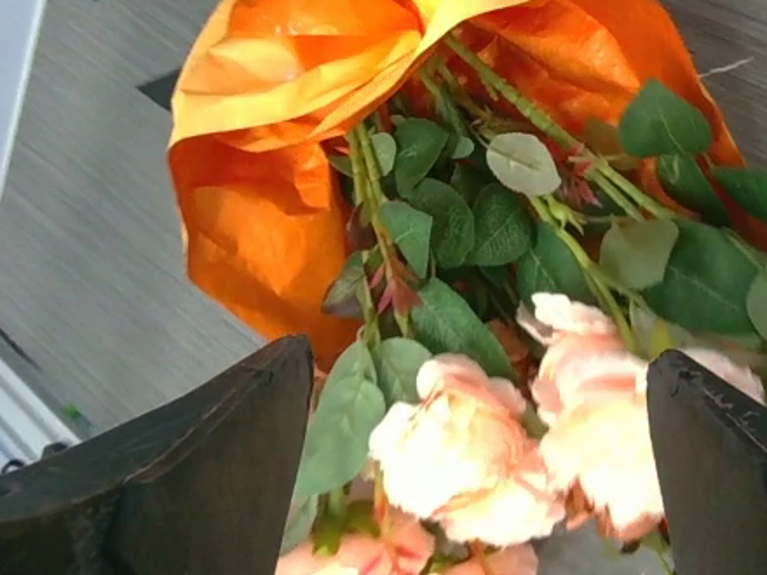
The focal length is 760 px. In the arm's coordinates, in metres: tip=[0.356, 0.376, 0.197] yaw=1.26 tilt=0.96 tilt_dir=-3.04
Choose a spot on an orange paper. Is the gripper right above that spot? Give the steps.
Orange paper: at (314, 37)
Where the gripper would land: (648, 316)
Gap right in the picture ≈ -0.131 m
Gap up in the picture ≈ 0.103 m
Picture right, in the arm's axes = (cos(yaw), sin(yaw)) = (cos(1.26), sin(1.26)) = (0.306, 0.952)
Picture up, in the arm's axes = (-sin(yaw), cos(yaw)) = (-0.952, 0.306)
Move = gap right * picture right + gap up * picture up = -0.131 * (0.306, 0.952) + 0.103 * (-0.952, 0.306) = (-0.138, -0.093) m
New position = tip + move = (0.356, 0.376) + (-0.138, -0.093) = (0.218, 0.283) m
Length of the move = sqrt((-0.138)^2 + (-0.093)^2) = 0.166 m
Lined up (within 0.02 m)? 0.166 >= 0.02, so no
